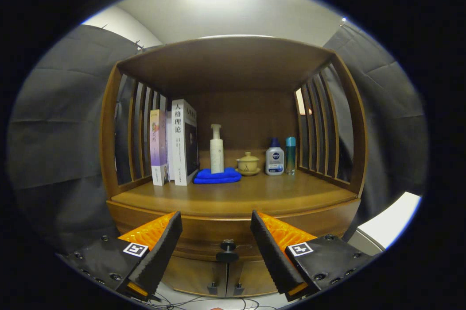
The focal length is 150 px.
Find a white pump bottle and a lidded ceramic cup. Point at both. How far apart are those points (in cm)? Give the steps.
White pump bottle: at (216, 148), depth ≈ 45.2 cm
Lidded ceramic cup: at (248, 163), depth ≈ 45.5 cm
Difference across the image ≈ 11.3 cm
Depth difference = 45.5 - 45.2 = 0.3 cm
Straight-line distance = √(difference across the image² + depth difference²) = √(11.3² + 0.3²) = 11.3 cm
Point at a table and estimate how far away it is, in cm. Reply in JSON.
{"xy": [238, 197], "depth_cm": 28.6}
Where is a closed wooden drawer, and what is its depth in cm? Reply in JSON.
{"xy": [215, 230], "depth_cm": 20.4}
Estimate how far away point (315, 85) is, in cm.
31.4
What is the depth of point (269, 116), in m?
0.52
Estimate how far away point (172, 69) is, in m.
0.32
